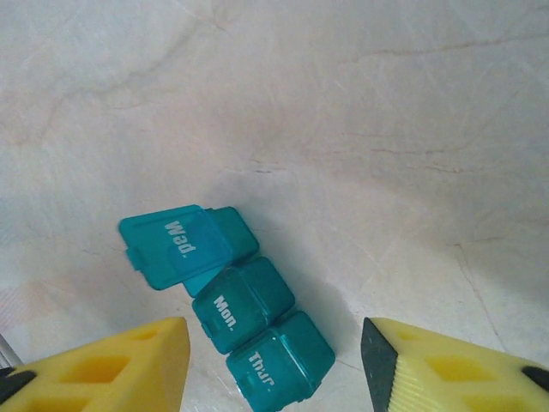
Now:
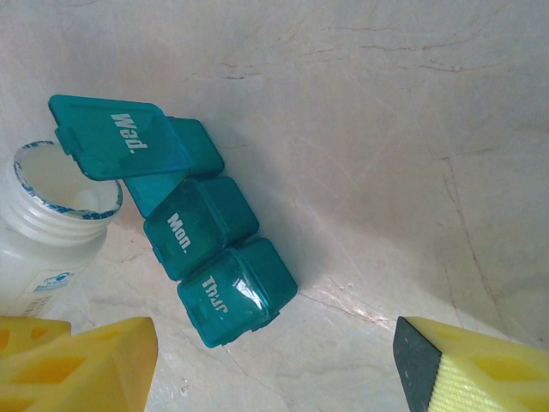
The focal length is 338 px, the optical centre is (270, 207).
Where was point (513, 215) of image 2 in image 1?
[525, 296]
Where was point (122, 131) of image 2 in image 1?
[174, 239]
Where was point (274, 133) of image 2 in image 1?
[301, 219]
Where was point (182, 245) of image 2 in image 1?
[228, 324]
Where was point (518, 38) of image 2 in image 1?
[506, 147]
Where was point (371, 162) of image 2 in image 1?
[391, 246]
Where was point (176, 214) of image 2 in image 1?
[221, 296]
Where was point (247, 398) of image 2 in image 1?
out of view
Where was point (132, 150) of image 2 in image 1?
[184, 255]
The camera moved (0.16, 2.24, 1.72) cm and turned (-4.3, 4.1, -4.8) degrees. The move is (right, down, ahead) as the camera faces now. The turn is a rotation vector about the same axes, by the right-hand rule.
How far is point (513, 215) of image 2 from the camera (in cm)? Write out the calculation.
In image 1: (525, 296)
Lens distortion: small
Corrected for the turn = (525, 296) rotated by (4.3, -4.1, 4.8) degrees = (478, 284)
Disparity in y = 284 − 215 = 69 px
Pixels from centre = 284 − 207 = 77 px
Depth = (focal length × move down − pixels from centre × move ahead) / disparity = (338 × 2.24 − 77 × 1.72) / 69 = (757.12 − 132.44) / 69 = 624.68 / 69 = 9.1 cm
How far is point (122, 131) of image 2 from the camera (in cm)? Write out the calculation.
In image 1: (174, 239)
Lens distortion: small
Corrected for the turn = (174, 239) rotated by (4.3, -4.1, 4.8) degrees = (146, 205)
Disparity in y = 205 − 131 = 74 px
Pixels from centre = 205 − 207 = -2 px
Depth = (focal length × move down − pixels from centre × move ahead) / disparity = (338 × 2.24 − (-2) × 1.72) / 74 = (757.12 − (-3.44)) / 74 = 760.56 / 74 = 10.3 cm
